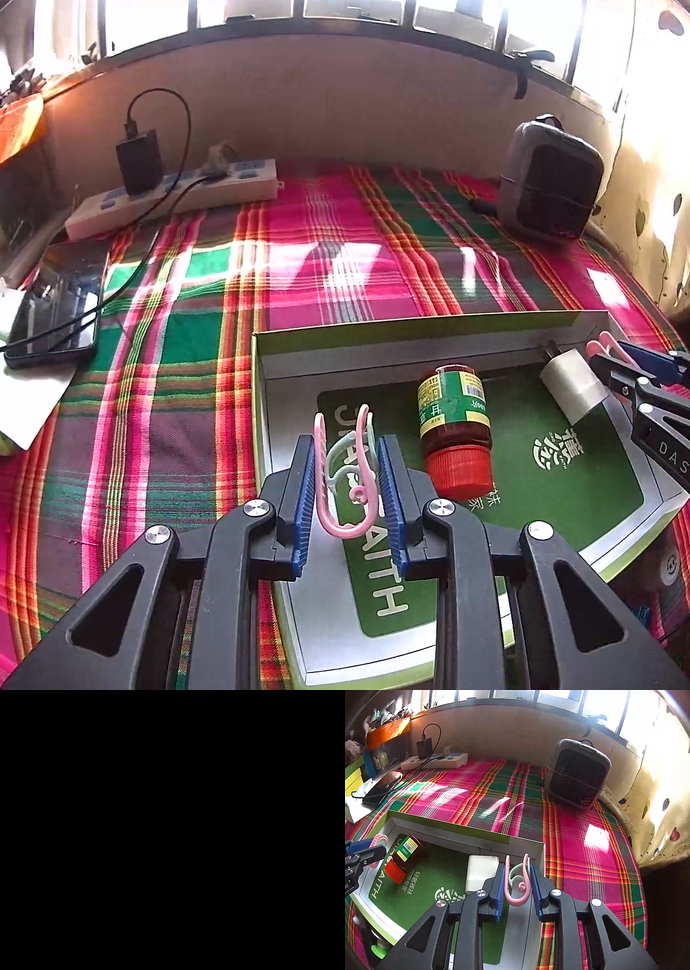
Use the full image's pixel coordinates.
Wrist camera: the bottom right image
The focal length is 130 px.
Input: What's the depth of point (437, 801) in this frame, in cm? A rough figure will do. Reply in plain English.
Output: Looking through the camera, point (437, 801) is about 21 centimetres away.
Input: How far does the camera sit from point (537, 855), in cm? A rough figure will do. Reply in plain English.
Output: From where the picture was taken, point (537, 855) is about 15 centimetres away.
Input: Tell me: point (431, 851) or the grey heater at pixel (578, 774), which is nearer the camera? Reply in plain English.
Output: Of point (431, 851) and the grey heater at pixel (578, 774), nearest the camera position is point (431, 851).
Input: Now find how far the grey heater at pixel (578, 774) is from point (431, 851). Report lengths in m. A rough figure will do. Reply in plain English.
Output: The straight-line distance between point (431, 851) and the grey heater at pixel (578, 774) is 0.26 metres.
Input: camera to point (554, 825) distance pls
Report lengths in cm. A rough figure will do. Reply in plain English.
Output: From where the picture was taken, point (554, 825) is about 21 centimetres away.
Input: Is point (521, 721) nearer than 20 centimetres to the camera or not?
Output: no
